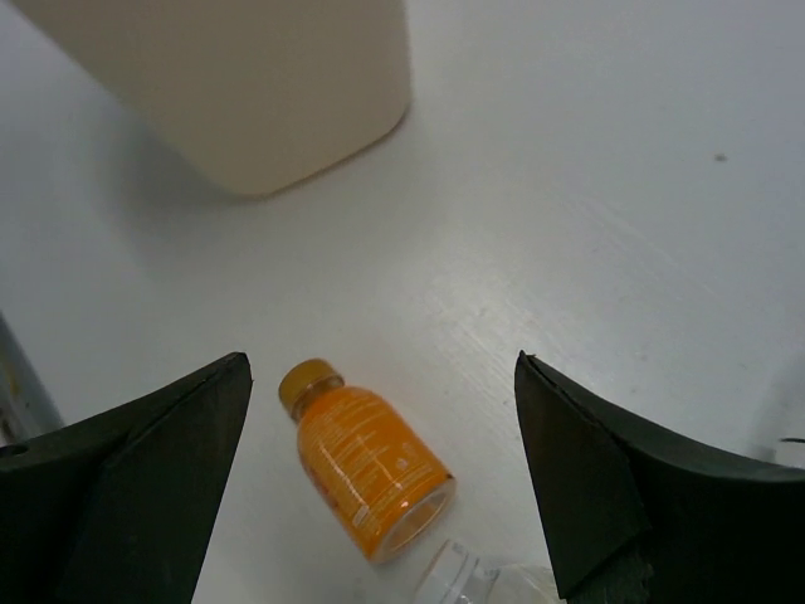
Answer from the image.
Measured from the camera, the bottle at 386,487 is 24.9 centimetres away.
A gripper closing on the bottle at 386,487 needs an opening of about 6.0 centimetres.
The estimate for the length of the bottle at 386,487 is 12.4 centimetres.
